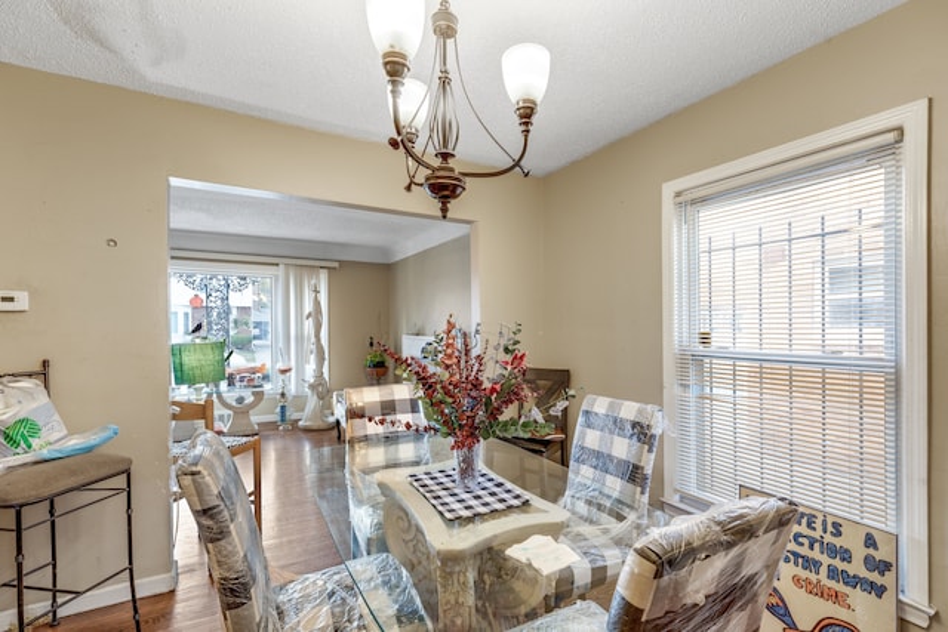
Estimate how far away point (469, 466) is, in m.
1.632
